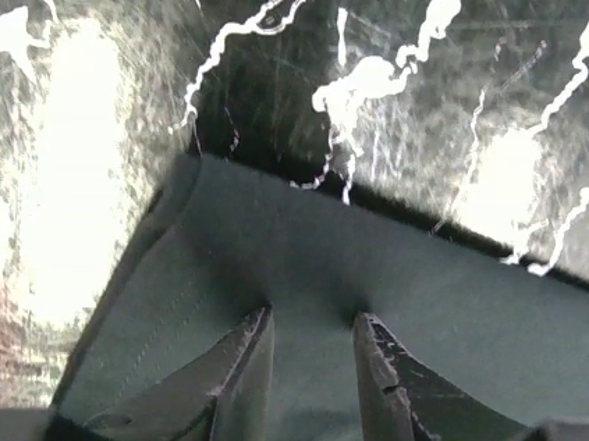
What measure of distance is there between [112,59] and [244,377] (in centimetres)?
7.7

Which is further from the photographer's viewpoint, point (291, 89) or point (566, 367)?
point (566, 367)

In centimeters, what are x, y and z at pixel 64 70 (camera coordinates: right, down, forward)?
(-5.1, -3.3, 12.4)

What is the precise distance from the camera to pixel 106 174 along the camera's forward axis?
13.5 cm

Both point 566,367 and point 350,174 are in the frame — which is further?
point 566,367

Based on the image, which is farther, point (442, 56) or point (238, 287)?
point (238, 287)

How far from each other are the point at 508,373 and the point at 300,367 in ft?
0.240

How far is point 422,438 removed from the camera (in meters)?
0.060

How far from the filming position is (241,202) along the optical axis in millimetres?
140

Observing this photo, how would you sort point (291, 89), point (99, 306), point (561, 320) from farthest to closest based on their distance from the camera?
point (561, 320), point (99, 306), point (291, 89)

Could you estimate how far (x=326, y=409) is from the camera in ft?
0.583

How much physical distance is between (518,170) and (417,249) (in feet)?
0.115

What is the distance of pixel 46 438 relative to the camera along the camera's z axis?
3.4cm

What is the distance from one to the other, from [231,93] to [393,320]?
8.2 cm

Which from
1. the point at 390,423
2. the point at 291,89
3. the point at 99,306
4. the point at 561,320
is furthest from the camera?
the point at 561,320

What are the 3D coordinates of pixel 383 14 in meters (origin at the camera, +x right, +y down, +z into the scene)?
(0.020, -0.047, 0.126)

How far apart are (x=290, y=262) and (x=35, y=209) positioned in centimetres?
6.6

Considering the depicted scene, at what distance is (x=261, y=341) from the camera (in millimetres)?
118

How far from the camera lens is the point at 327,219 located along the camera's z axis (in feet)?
0.476

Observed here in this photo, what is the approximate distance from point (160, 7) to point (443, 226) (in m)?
0.091

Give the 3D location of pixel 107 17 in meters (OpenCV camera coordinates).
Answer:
(-0.040, -0.043, 0.120)

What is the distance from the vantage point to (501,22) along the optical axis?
12.9 centimetres

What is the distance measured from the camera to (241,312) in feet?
0.511
